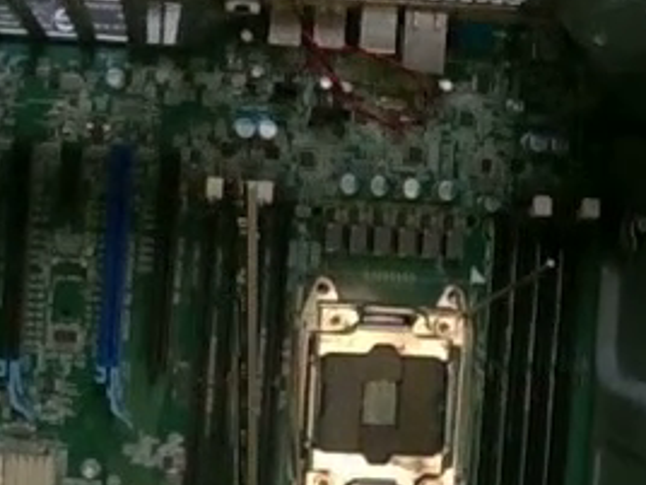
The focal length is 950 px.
1. Is the spot at pixel column 401, row 365 more in the foreground than the spot at pixel column 632, row 51? Write 1 for yes and 0 for no.
0
2. The spot at pixel column 316, row 182 is how far from the camera? Measure in inches.
16.0
3. the depth at the spot at pixel column 225, row 150? Measure in inches.
15.7
4. How far does the spot at pixel column 1, row 416 lie from the point of view of this shot? Measure in inches.
15.3
5. distance camera the spot at pixel column 280, row 215
Measure in inches.
15.9
6. Could you estimate how far the spot at pixel column 206, row 264 is from the camera? Measure in inches.
15.7
7. For the log: distance between the spot at pixel column 280, row 215 and the spot at pixel column 225, row 150? Measure in inches.
1.4
